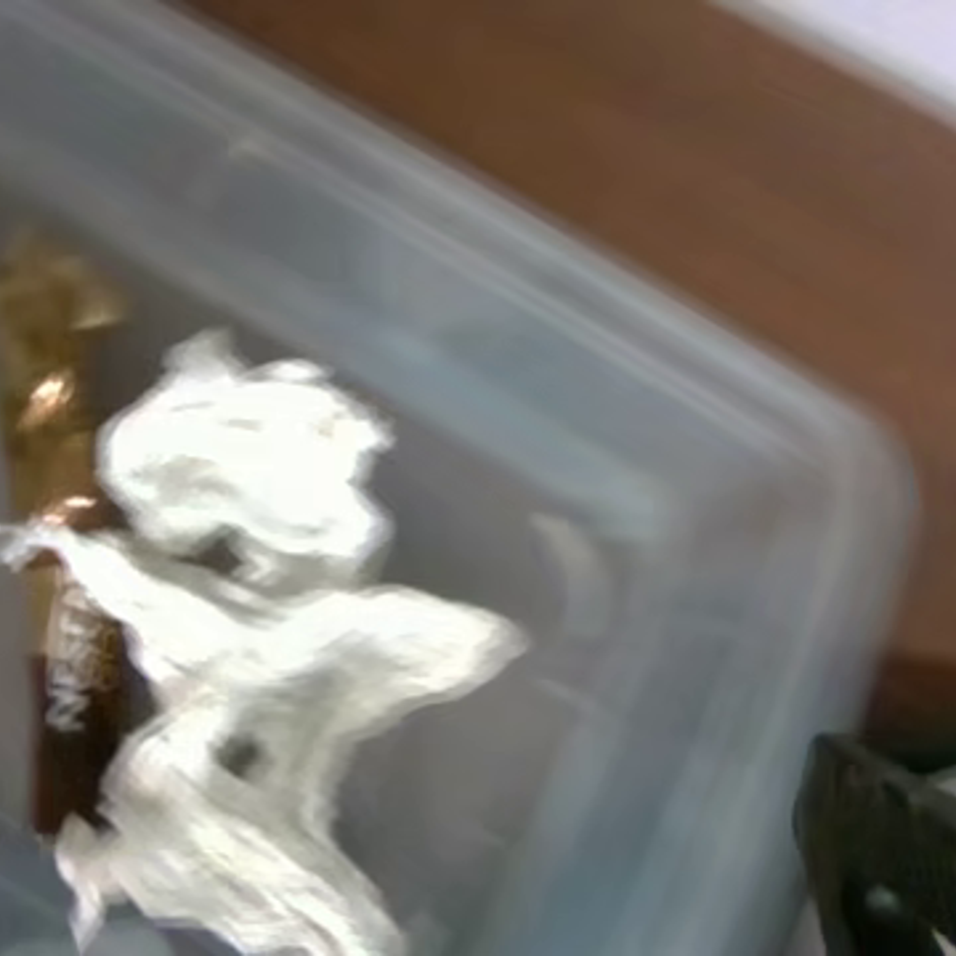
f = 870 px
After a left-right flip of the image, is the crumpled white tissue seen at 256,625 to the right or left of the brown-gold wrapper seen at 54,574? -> left
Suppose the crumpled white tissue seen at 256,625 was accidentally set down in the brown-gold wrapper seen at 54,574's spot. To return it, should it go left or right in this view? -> right
